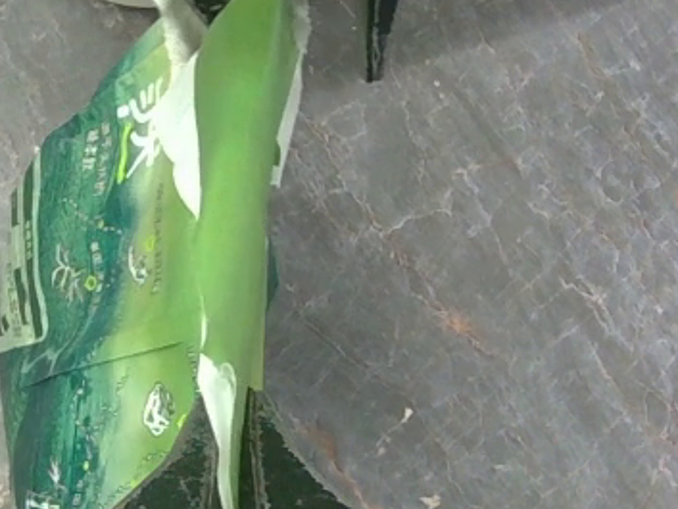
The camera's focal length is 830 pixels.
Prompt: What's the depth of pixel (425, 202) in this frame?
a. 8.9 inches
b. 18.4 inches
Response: b. 18.4 inches

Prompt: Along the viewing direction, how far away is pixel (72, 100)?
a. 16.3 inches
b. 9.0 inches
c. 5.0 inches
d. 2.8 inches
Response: a. 16.3 inches

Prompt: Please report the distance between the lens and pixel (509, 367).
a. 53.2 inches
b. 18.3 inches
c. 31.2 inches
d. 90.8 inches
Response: b. 18.3 inches

